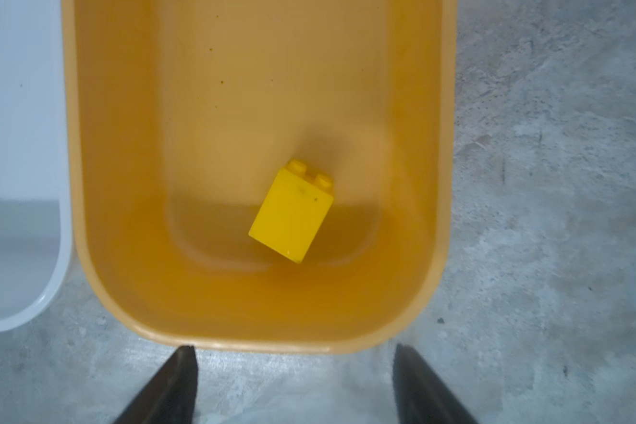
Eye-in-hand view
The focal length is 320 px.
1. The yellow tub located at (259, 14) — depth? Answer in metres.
0.194 metres
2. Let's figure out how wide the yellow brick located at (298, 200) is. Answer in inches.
1.2 inches
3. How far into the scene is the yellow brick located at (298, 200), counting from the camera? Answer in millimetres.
167 millimetres
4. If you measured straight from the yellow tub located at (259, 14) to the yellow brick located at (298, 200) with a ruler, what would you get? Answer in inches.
4.3 inches
